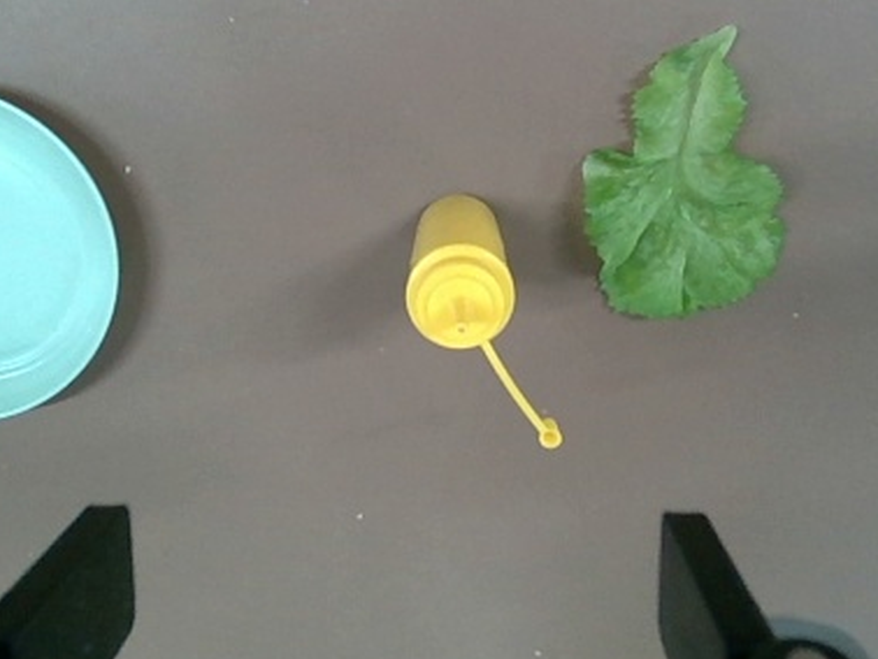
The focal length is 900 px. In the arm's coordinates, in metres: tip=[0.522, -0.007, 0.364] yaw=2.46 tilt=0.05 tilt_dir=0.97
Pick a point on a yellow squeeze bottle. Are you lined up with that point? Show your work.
Yellow squeeze bottle: pixel (461, 284)
Spot straight below the gripper: (431, 244)
Error right in the image ~ 0.012 m
Error up in the image ~ -0.011 m
Image right, in the arm's axes = (cos(yaw), sin(yaw)) = (cos(2.46), sin(2.46)) = (-0.777, 0.630)
Image up, in the arm's axes = (-sin(yaw), cos(yaw)) = (-0.630, -0.777)
Move = error right * image right + error up * image up = 0.012 * (-0.777, 0.630) + (-0.011) * (-0.630, -0.777) = (-0.002, 0.016) m
Target = tip + move = (0.522, -0.007) + (-0.002, 0.016) = (0.520, 0.009) m
Distance to move = sqrt((-0.002)**2 + 0.016**2) = 0.016 m
Lined up (within 0.02 m)? 0.016 < 0.02, so yes
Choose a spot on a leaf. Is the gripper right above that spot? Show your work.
Leaf: pixel (681, 223)
Spot straight below the gripper: (431, 244)
Error right in the image ~ 0.142 m
Error up in the image ~ -0.013 m (measured in the arm's xy plane; from this camera angle, the point appears above the landing spot)
Image right, in the arm's axes = (cos(yaw), sin(yaw)) = (cos(2.46), sin(2.46)) = (-0.777, 0.630)
Image up, in the arm's axes = (-sin(yaw), cos(yaw)) = (-0.630, -0.777)
Move = error right * image right + error up * image up = 0.142 * (-0.777, 0.630) + (-0.013) * (-0.630, -0.777) = (-0.102, 0.100) m
Target = tip + move = (0.522, -0.007) + (-0.102, 0.100) = (0.420, 0.093) m
Distance to move = sqrt((-0.102)**2 + 0.100**2) = 0.143 m
Lined up (within 0.02 m)? 0.143 >= 0.02, so no
